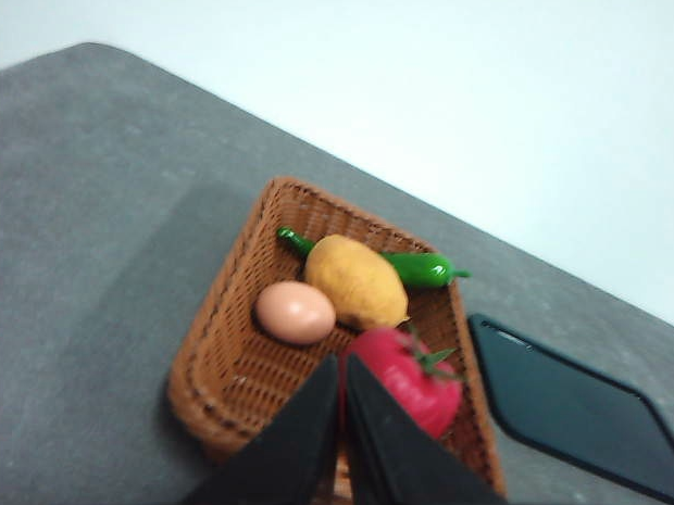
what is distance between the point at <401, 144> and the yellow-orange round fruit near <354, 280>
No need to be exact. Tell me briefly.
Somewhere around 41cm.
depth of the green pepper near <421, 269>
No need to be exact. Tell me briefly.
It's about 44cm away.
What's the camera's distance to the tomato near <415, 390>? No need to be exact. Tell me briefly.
About 28cm.
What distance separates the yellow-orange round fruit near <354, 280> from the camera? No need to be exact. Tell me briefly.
Looks like 38cm.
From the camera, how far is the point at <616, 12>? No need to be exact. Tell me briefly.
That's 64cm.
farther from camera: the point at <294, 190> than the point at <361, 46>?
nope
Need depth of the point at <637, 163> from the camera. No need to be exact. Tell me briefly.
About 75cm from the camera.
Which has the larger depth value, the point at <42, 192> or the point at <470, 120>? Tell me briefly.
The point at <470, 120> is more distant.
